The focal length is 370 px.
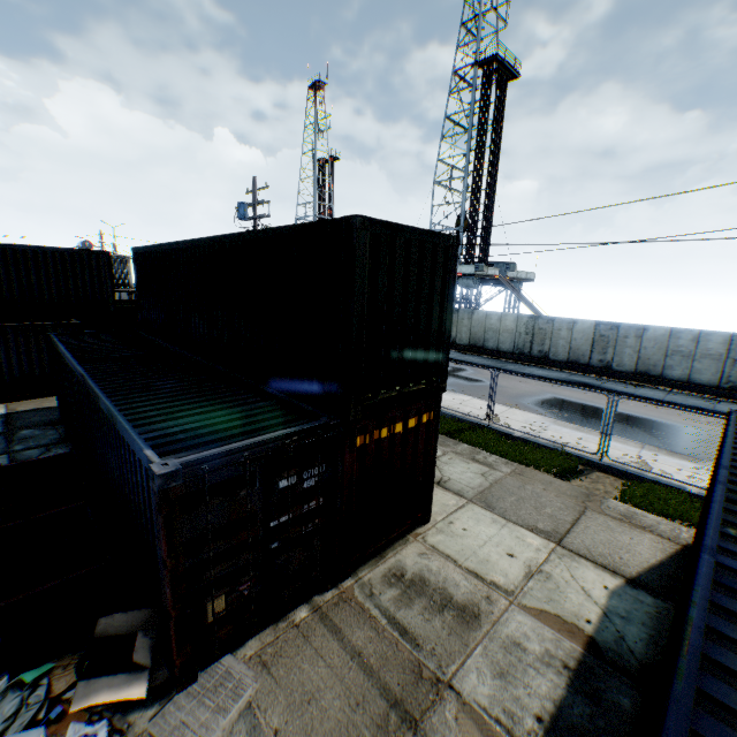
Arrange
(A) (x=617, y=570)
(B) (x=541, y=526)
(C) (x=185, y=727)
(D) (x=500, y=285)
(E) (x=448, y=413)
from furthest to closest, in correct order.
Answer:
(D) (x=500, y=285) → (E) (x=448, y=413) → (B) (x=541, y=526) → (A) (x=617, y=570) → (C) (x=185, y=727)

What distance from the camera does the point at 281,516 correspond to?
5.30m

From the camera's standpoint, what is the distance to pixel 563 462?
37.1 ft

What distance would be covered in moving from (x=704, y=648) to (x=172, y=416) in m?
6.40

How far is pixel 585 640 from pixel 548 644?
23.5 inches

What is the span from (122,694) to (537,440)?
1231 centimetres

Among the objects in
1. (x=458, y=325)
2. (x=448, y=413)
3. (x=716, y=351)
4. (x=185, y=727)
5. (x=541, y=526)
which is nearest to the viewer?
(x=185, y=727)

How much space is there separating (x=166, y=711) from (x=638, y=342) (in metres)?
25.4

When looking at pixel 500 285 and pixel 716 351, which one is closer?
pixel 716 351

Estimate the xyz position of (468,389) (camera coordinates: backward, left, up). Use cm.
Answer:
(-1958, -529, -113)

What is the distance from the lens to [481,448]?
12.4 metres

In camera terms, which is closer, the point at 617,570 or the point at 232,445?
the point at 232,445

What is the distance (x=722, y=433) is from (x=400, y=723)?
7.60 m

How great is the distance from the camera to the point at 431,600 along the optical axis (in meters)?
6.12

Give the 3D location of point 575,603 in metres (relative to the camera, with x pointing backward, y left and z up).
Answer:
(-6.18, -3.47, -3.95)

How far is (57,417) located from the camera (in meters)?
13.0

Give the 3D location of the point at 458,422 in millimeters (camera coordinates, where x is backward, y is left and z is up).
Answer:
(-14062, -3450, -2043)

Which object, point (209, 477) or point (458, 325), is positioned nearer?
point (209, 477)

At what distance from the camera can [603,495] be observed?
9.86m

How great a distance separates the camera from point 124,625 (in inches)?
191

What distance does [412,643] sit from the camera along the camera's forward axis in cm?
538

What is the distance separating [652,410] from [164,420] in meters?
20.3

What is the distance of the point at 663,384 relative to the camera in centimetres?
2075
